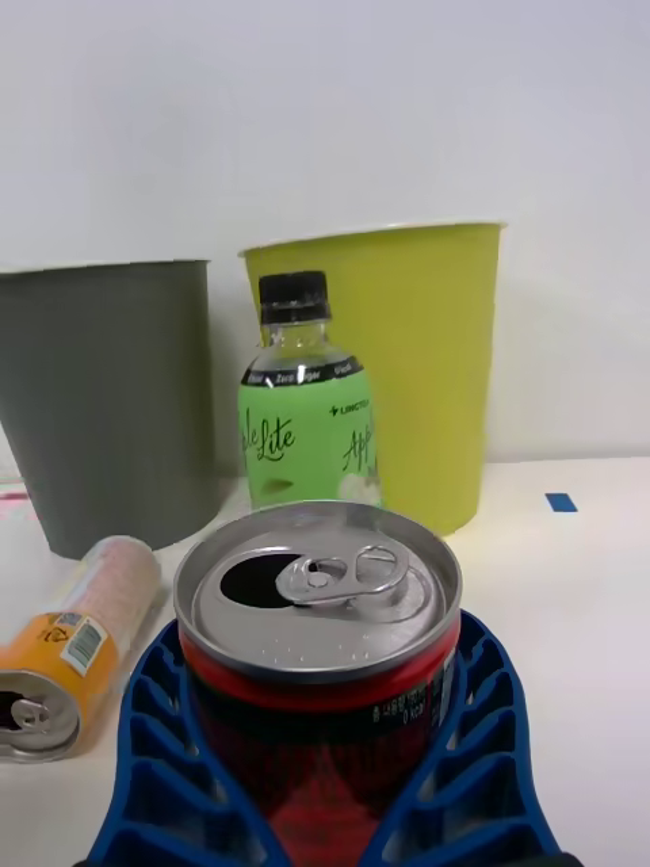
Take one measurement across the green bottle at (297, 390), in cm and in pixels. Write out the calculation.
Real size ≈ 5.6 cm
Endpoints: (239, 396), (367, 385)
Apparent size = √((367 − 239)² + (396 − 385)²) = 128 px
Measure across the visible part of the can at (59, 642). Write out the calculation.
Real size ≈ 5.1 cm
Endpoints: (28, 624), (115, 675)
Apparent size = √((115 − 28)² + (675 − 624)²) = 101 px
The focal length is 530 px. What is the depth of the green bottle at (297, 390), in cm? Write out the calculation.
Depth = focal length × real size / apparent size = 530 × 5.6 / 128 = 23.2 cm
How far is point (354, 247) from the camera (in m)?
0.325
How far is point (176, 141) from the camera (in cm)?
48.7
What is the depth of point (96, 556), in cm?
32.9
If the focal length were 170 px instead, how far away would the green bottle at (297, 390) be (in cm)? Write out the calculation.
Depth = focal length × real size / apparent size = 170 × 5.6 / 128 = 7.4 cm
